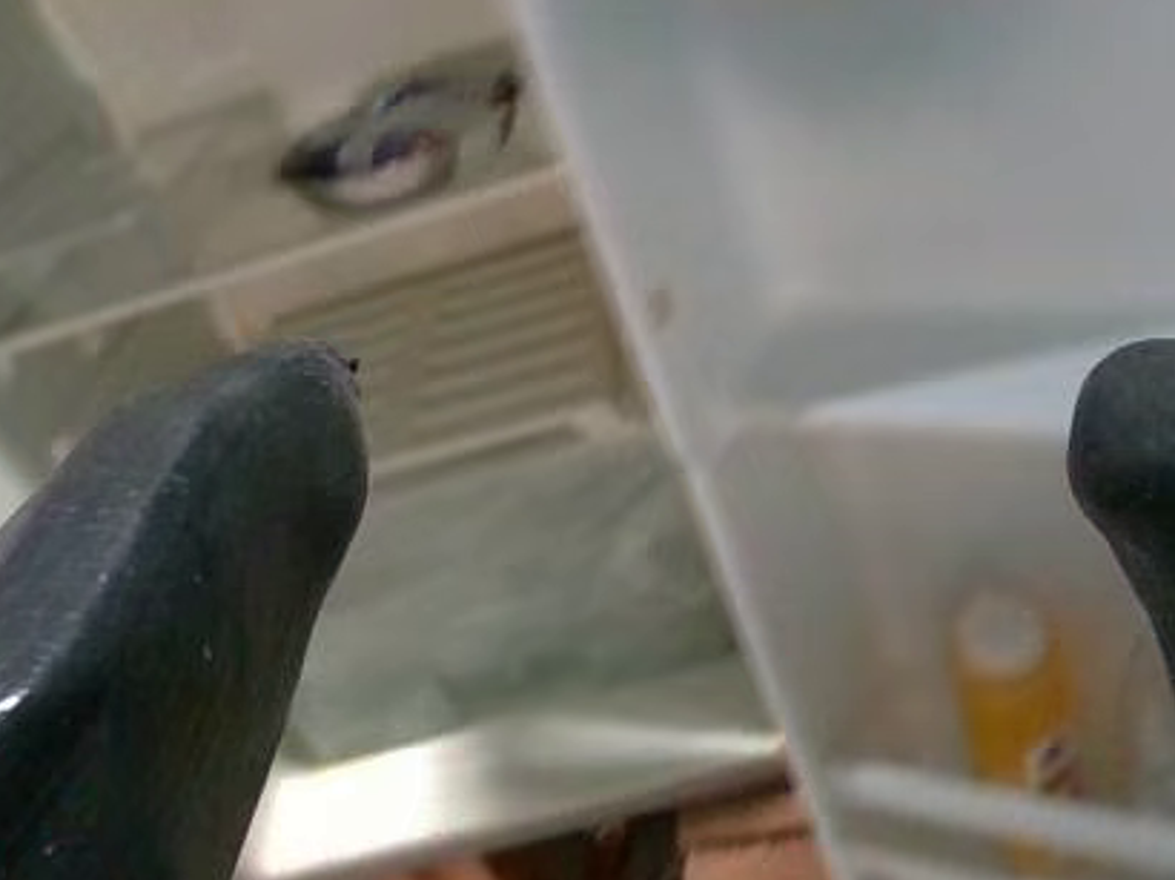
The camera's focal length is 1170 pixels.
**Question:** What's the actual width across the white cap at (1001, 634)?
a) 1 cm
b) 3 cm
c) 4 cm
d) 2 cm
**Answer:** c

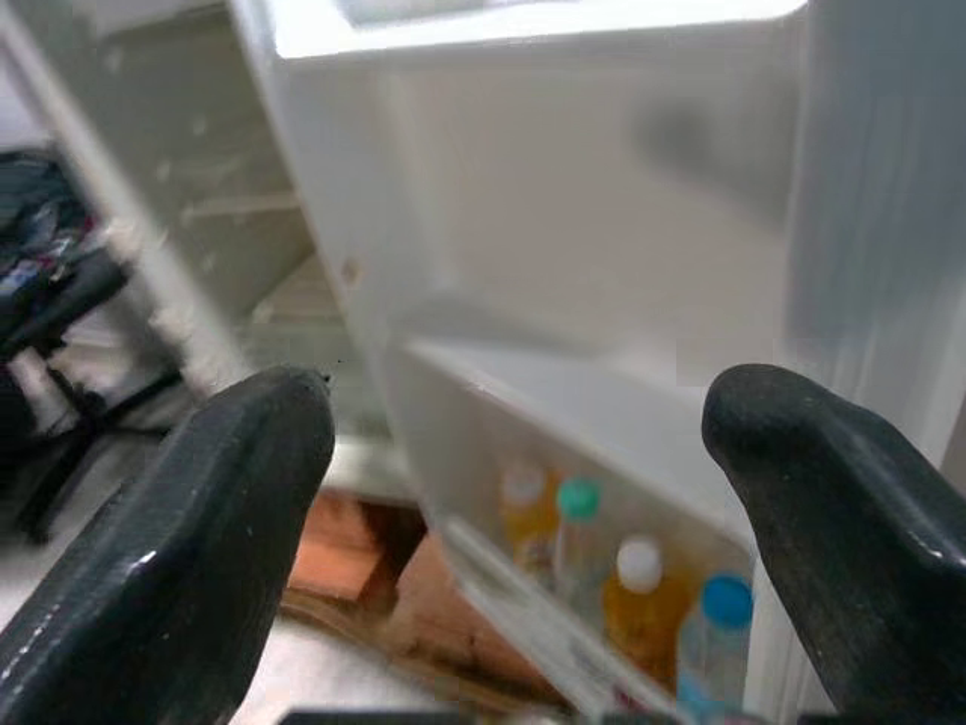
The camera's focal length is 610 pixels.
**Question:** What's the actual width across the teal cap at (578, 497)? [centimetres] No need to be exact.
**Answer:** 3 cm

